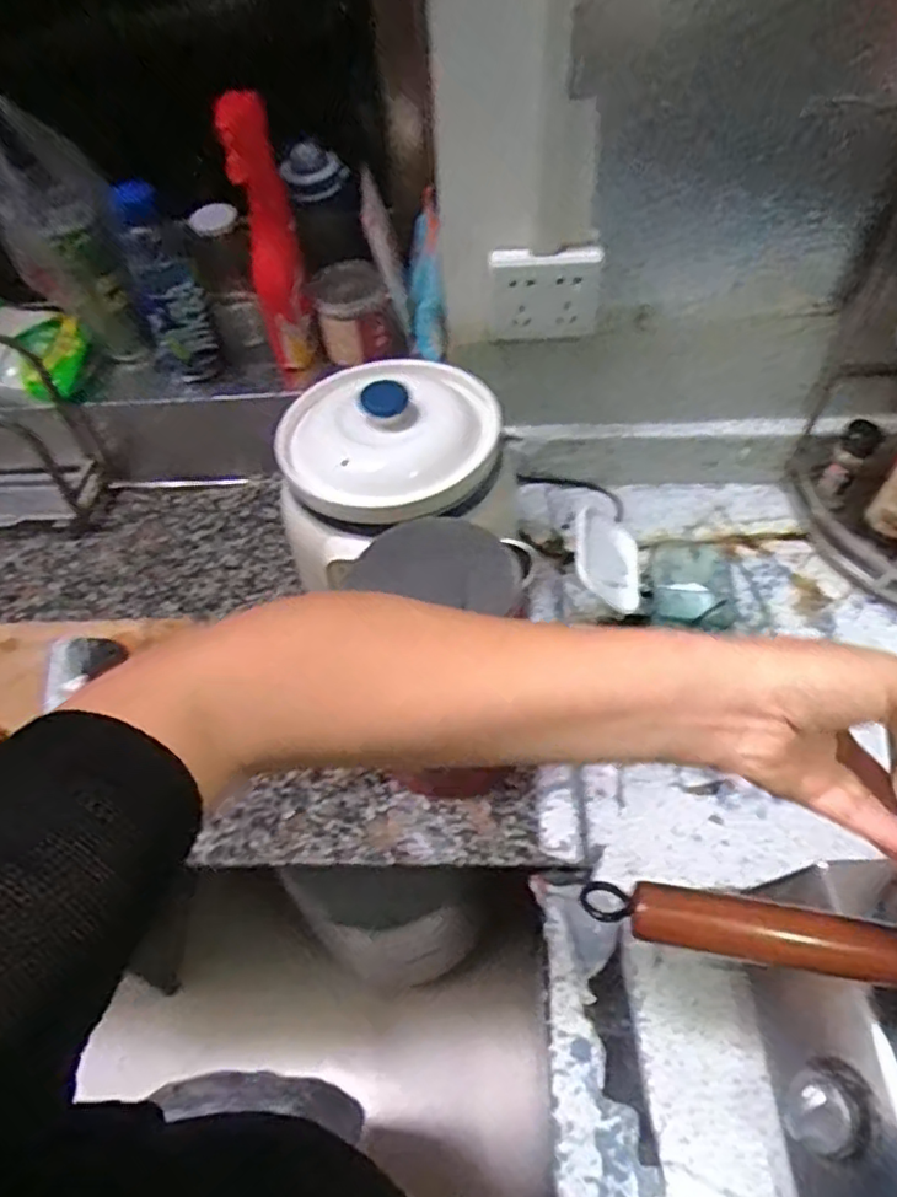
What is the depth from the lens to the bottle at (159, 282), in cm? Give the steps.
Opposite edges: (128, 181), (203, 383)
Physical size across the line of sight: about 24.3 cm
Size in the image = sqrt((203 - 128)^2 + (383 - 181)^2) = 215 px
Focal length: about 750 px
Distance from the camera = focal length * physical size / size in the image = 750 * 24.3 / 215 = 84.8 cm
